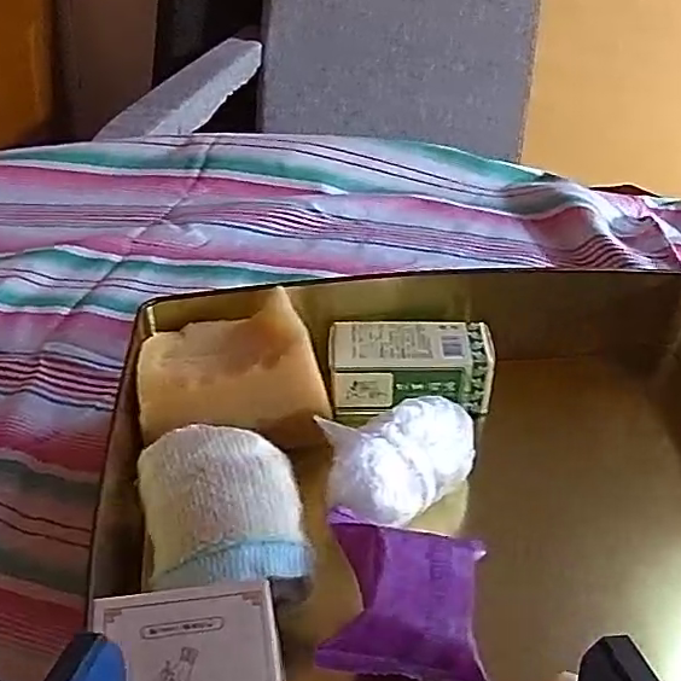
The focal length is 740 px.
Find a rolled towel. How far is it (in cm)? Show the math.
Location: (222, 505)
Edges: (143, 513), (302, 513)
Size in pixels = 302 − 143 = 159 px
True size ≈ 5.5 cm
Distance = focal length × true size ÷ size in pixels = 740 × 5.5 ÷ 159 = 25.6 cm
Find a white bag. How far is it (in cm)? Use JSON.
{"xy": [402, 449], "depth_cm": 27.1}
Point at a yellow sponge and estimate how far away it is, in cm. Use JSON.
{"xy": [226, 371], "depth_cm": 29.1}
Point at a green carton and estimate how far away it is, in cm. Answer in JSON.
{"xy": [415, 365], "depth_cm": 32.0}
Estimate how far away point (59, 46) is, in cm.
119.4
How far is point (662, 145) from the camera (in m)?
0.902
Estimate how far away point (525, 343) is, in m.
0.363
